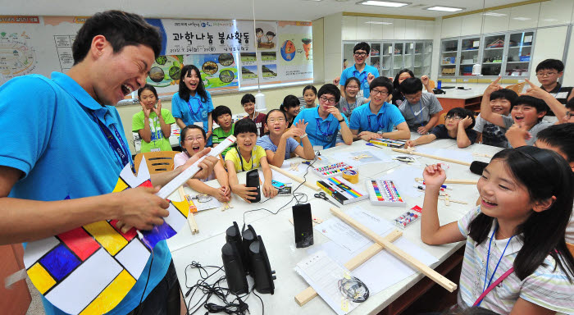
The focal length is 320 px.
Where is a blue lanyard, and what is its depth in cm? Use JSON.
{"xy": [497, 263], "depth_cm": 89.8}
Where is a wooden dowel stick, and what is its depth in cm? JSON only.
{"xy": [396, 251], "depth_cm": 103.2}
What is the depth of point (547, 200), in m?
0.83
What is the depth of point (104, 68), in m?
0.68
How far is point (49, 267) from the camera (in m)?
0.60
